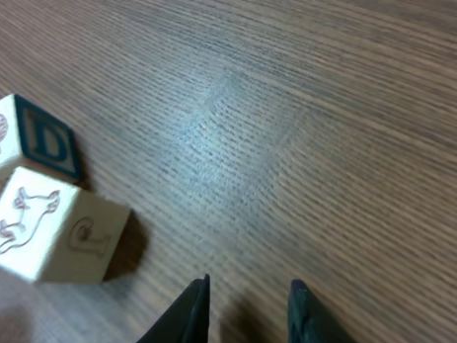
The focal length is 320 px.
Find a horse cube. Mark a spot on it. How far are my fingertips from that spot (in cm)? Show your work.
Where the fingertips would meet: at (247, 295), depth ≈ 9.5 cm
Horse cube: at (55, 226), depth ≈ 9.7 cm
Ahead = object depth - fingertip depth = 9.7 - 9.5 = 0.2 cm
Right of the fingertips ≈ -5.9 cm
Down from the fingertips ≈ -2.0 cm
Distance = √(ahead² + right² + down²) = √(0.2² + (-5.9)² + (-2.0)²) = 6.2 cm
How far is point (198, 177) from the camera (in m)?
0.12
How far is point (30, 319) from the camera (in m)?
0.12
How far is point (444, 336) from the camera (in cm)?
9.1
